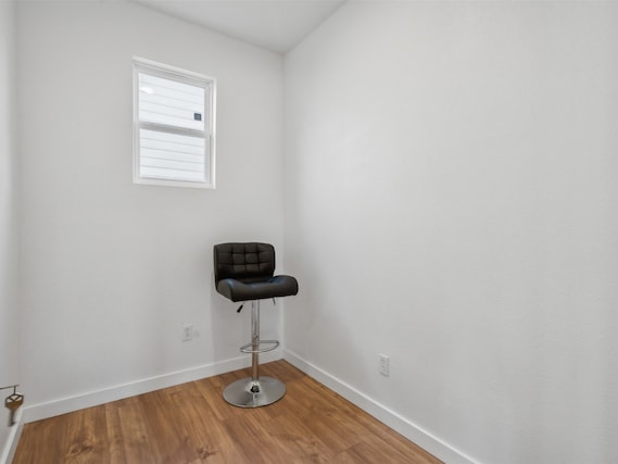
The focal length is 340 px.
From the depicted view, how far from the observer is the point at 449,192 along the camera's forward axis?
5.45ft

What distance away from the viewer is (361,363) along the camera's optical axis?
2.22 meters

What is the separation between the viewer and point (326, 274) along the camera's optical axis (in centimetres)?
254

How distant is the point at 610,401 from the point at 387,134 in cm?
158

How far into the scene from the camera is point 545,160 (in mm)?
1296

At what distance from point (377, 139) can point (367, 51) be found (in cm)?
59

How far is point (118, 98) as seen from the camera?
2.34 m

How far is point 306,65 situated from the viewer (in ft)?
9.00

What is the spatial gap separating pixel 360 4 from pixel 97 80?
1.80m

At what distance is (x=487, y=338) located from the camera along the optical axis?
1.51m

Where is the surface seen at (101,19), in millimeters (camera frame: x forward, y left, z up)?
(2279, 1368, 1409)

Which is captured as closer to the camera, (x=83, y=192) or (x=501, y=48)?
(x=501, y=48)

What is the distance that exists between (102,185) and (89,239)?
0.37m

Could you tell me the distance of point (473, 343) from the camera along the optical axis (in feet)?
5.12

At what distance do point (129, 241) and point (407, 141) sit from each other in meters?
1.96

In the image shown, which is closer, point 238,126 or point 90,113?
point 90,113

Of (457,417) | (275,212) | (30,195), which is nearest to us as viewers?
(457,417)

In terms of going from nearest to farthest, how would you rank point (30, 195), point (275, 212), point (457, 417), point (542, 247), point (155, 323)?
point (542, 247) < point (457, 417) < point (30, 195) < point (155, 323) < point (275, 212)

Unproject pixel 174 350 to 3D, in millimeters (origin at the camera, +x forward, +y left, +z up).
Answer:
(2565, 1006, -888)

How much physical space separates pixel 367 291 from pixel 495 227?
0.93 metres

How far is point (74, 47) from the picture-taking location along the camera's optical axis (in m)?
2.20

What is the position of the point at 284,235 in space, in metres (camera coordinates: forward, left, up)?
(3.06, 0.22, -0.03)

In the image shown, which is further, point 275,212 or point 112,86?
point 275,212
